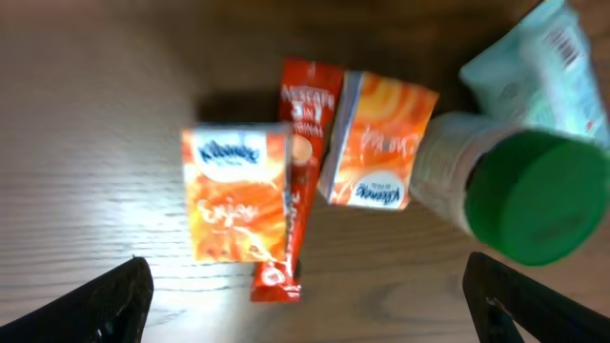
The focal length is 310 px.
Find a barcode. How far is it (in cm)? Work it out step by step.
Location: (559, 39)
Opposite edges: (554, 30), (573, 61)
Size in the image = sqrt((573 - 554)^2 + (61 - 30)^2) = 36 px
Actual size: about 2.3 cm
Distance = focal length * actual size / size in the image = 310 * 2.3 / 36 = 19.8 cm
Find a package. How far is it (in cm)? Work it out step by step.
Location: (235, 156)
Opposite edges: (186, 192), (288, 192)
Size in the image = 288 - 186 = 102 px
Actual size: about 4.8 cm
Distance = focal length * actual size / size in the image = 310 * 4.8 / 102 = 14.6 cm
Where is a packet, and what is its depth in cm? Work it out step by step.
Location: (386, 106)
Opposite edges: (361, 206), (393, 79)
Size in the image = sqrt((393 - 361)^2 + (206 - 79)^2) = 131 px
Actual size: about 7.1 cm
Distance = focal length * actual size / size in the image = 310 * 7.1 / 131 = 16.8 cm
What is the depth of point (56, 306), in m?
0.064
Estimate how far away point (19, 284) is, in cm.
17.2
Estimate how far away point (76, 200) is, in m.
0.166
